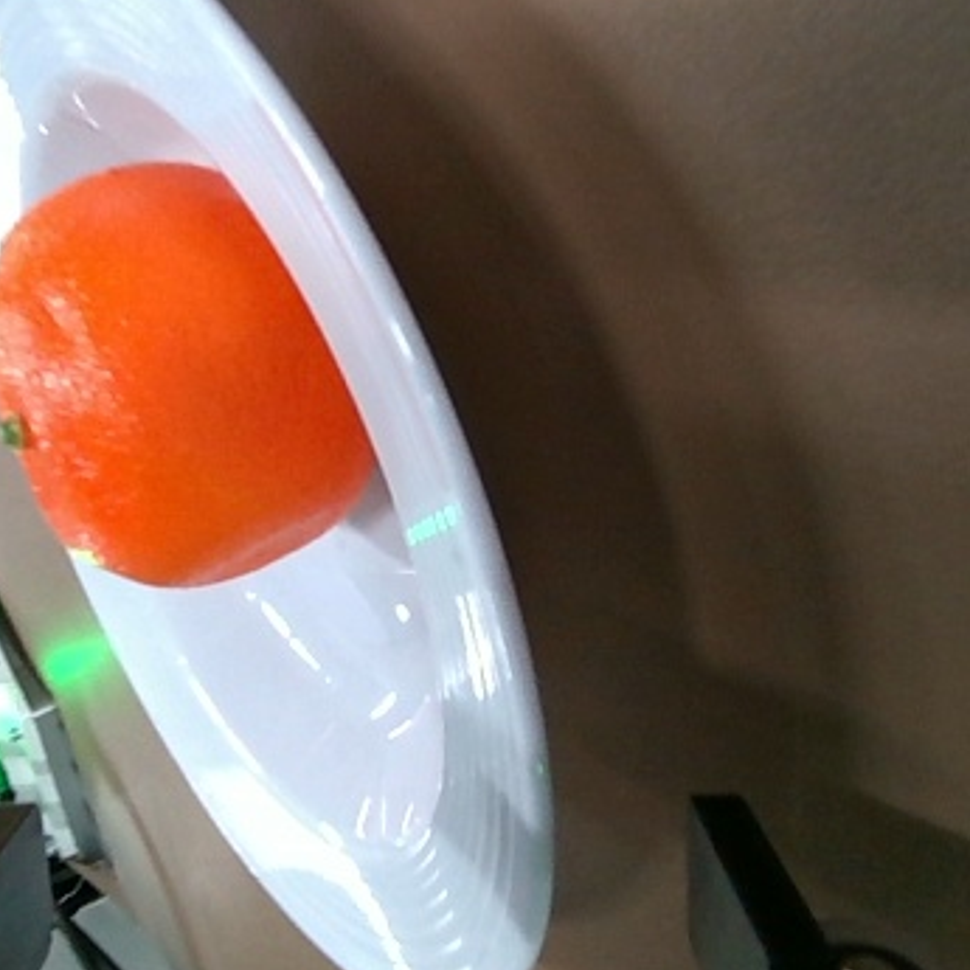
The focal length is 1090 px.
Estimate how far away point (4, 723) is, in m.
0.725
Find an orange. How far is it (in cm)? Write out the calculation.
Location: (170, 392)
Edges: (64, 188), (253, 566)
Apparent size = √((253 − 64)² + (566 − 188)²) = 423 px
Real size ≈ 7.1 cm
Depth = focal length × real size ÷ apparent size = 1090 × 7.1 ÷ 423 = 18.3 cm
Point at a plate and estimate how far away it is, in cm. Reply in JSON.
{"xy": [338, 695], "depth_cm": 23.9}
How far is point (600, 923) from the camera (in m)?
0.207
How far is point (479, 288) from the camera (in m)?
0.168
